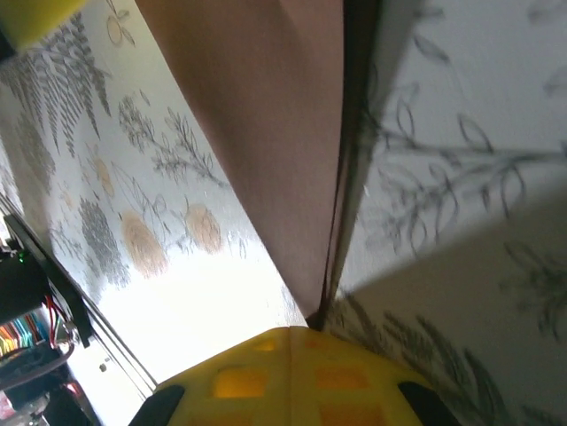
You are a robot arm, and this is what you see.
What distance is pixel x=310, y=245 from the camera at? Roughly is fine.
Depth: 8cm.
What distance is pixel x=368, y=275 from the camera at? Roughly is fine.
Depth: 7cm.
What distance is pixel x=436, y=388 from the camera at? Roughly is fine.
Depth: 7cm.
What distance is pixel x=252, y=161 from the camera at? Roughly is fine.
Depth: 8cm.
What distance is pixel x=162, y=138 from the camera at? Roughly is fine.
Depth: 11cm.
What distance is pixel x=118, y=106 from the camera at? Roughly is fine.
Depth: 12cm.
